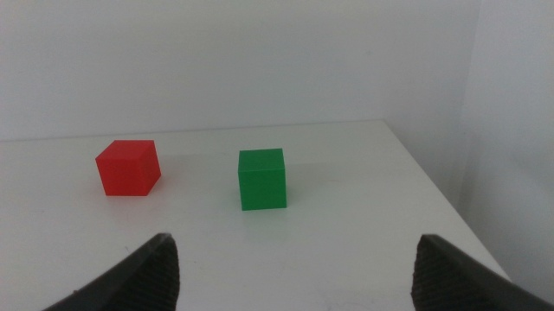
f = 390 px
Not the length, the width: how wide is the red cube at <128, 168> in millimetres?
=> That'd be about 73 millimeters.
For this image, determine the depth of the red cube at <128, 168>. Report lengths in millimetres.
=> Approximately 463 millimeters.
